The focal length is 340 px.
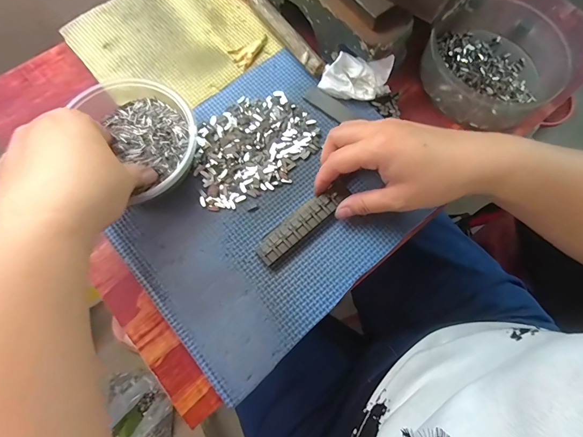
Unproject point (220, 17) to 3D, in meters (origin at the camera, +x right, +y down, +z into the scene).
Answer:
(-0.078, -0.223, 0.380)

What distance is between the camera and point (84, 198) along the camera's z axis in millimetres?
188

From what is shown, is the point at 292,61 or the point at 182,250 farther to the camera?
the point at 292,61

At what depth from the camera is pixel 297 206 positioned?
0.312 metres

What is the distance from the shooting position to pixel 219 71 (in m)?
0.358

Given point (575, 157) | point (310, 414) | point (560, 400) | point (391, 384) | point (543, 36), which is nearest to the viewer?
point (560, 400)

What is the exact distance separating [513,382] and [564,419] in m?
0.037

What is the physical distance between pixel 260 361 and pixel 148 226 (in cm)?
15.4

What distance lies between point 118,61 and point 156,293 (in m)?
0.248

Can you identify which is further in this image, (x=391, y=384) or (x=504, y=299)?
(x=504, y=299)

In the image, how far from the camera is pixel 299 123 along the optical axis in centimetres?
33.1

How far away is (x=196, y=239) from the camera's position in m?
0.306

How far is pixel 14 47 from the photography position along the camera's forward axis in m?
0.518

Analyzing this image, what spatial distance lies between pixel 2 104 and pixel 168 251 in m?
0.242

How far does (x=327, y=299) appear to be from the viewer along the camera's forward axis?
28.6 cm

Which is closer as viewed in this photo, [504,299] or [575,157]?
[575,157]

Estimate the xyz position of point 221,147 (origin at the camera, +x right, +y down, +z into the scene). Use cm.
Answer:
(-6.4, -6.6, 31.7)

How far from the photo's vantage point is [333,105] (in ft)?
1.116

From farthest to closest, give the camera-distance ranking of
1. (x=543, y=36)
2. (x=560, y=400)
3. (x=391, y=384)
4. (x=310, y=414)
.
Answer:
(x=310, y=414) > (x=543, y=36) > (x=391, y=384) > (x=560, y=400)

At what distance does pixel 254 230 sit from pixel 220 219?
0.033 metres

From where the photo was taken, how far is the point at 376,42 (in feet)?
0.938

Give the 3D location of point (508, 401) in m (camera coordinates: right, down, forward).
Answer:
(0.135, 0.114, 0.200)

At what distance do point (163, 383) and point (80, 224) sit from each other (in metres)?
0.163
